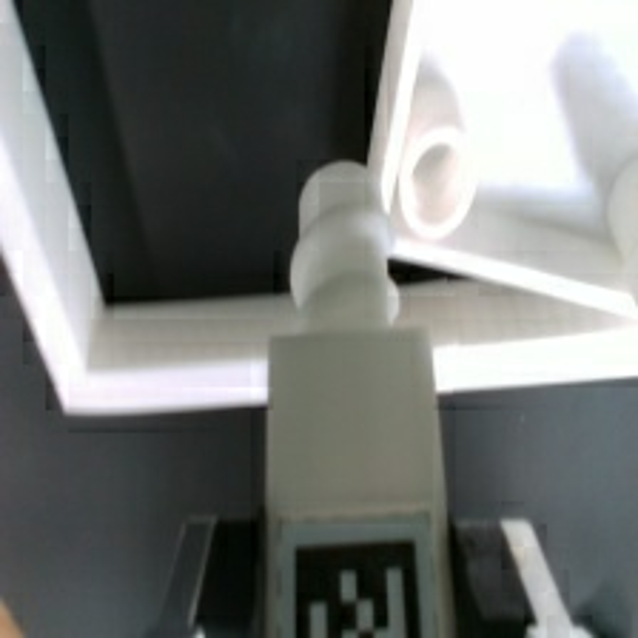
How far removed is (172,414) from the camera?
306mm

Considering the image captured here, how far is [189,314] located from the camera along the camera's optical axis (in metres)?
0.262

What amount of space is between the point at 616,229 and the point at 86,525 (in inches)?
14.95

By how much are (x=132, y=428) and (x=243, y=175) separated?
148 millimetres

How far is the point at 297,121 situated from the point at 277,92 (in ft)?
0.041

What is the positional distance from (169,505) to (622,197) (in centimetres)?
31.7

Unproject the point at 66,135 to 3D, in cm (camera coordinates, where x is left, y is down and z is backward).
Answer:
(12.7, -5.0, -22.3)

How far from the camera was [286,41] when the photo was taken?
8.05 inches

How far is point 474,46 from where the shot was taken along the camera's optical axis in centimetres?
20.3

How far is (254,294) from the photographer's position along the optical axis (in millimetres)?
264

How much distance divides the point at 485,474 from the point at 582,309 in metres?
0.114

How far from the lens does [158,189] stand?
0.236m

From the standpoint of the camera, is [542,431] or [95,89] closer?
[95,89]

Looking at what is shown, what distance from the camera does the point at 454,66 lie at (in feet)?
0.677

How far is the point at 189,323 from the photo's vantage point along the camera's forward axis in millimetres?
259

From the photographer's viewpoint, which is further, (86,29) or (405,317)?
(405,317)

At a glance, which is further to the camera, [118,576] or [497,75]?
[118,576]

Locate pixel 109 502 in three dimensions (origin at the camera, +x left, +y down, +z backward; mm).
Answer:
(164, 81, -346)

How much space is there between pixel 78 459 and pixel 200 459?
3.45 inches

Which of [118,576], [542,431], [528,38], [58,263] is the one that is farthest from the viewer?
[118,576]

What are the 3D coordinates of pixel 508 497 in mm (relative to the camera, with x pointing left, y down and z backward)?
(-140, 78, -343)

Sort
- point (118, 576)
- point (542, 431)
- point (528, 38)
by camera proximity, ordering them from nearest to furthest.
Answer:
1. point (528, 38)
2. point (542, 431)
3. point (118, 576)

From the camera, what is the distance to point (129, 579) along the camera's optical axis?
0.391 metres
